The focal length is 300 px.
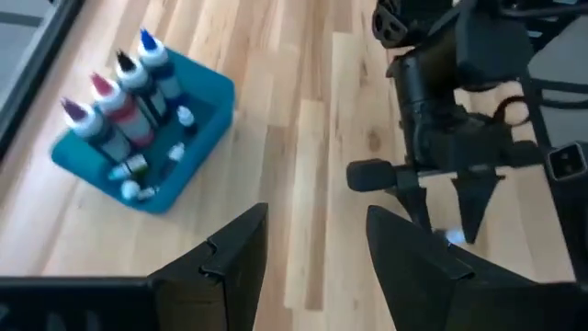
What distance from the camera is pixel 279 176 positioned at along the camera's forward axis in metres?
0.399

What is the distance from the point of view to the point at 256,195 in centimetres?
38.6

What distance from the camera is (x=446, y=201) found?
1.330ft

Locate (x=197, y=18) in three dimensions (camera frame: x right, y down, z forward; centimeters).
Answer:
(-16.9, -25.5, 50.3)

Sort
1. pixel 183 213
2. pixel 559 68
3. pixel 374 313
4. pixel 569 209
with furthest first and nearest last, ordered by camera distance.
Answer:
1. pixel 559 68
2. pixel 569 209
3. pixel 183 213
4. pixel 374 313

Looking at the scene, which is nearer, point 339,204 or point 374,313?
point 374,313

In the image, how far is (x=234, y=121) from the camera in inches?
16.80

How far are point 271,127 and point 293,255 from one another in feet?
0.592

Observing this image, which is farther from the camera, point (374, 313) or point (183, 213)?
point (183, 213)

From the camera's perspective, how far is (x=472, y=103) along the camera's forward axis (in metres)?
0.479

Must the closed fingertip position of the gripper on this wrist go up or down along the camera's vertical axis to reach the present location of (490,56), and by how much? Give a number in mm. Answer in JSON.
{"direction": "up", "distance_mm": 102}

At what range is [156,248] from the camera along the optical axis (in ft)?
1.144

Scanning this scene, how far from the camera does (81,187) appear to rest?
371 millimetres

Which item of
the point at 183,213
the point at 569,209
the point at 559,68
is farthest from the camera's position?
the point at 559,68

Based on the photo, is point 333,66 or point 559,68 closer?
point 333,66

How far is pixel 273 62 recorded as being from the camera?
0.478m

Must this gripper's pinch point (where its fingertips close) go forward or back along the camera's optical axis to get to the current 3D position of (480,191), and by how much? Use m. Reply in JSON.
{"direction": "forward", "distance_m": 0.192}

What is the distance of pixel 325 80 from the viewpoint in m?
0.472

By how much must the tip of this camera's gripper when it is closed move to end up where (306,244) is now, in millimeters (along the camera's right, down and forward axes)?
(2, 73, 257)

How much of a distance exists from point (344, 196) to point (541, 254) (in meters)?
0.269

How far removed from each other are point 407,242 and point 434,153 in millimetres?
238

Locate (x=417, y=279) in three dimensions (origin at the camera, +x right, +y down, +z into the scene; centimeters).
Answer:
(3.0, 2.8, 7.4)

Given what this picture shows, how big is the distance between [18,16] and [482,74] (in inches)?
88.81

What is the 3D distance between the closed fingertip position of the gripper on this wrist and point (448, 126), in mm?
223

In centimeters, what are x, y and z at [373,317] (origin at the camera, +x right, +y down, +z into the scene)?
(8.8, 17.0, 33.9)

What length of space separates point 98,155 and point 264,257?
1.167 ft

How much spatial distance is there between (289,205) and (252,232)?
12.04 inches
